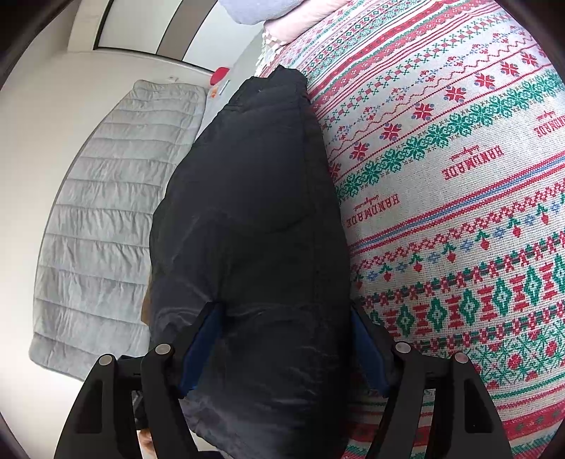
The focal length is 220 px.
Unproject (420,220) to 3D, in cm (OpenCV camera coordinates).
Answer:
(7.7, -1.4, 10.3)

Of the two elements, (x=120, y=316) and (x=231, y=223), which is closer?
(x=231, y=223)

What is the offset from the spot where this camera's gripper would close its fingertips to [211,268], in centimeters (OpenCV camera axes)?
(-4.6, -2.2, 0.1)

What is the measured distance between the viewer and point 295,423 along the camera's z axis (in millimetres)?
82

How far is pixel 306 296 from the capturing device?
108 mm

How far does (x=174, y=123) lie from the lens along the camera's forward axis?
0.94 meters

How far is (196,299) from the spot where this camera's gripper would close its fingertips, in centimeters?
5.7

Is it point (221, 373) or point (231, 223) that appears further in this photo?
point (231, 223)

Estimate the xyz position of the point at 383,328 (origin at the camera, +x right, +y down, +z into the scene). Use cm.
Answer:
(4.5, 3.7, 8.5)

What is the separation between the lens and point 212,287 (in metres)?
0.13

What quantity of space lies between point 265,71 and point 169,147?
28.25 inches

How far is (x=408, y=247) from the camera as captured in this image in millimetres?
107

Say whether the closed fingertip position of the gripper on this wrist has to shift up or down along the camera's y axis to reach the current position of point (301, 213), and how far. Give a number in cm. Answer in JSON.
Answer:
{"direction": "up", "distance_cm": 5.6}

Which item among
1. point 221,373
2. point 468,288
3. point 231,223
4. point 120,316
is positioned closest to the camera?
point 468,288

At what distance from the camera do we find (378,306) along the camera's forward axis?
0.382 ft

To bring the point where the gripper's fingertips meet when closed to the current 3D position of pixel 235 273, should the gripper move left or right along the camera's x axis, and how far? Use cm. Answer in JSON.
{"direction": "left", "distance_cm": 2.9}

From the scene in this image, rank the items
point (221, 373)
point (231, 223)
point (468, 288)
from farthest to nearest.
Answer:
point (231, 223) → point (221, 373) → point (468, 288)

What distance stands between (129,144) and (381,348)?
1194 mm

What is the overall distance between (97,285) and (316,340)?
813 millimetres

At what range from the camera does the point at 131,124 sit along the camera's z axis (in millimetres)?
826

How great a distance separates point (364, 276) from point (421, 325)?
48 mm

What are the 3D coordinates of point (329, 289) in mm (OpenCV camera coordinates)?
(24, 23, 110)

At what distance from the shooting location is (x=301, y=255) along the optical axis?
4.60 inches

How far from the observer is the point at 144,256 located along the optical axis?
68.5 cm

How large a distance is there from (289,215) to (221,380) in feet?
0.34

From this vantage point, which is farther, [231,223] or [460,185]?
[231,223]

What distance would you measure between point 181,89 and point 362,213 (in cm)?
154.1
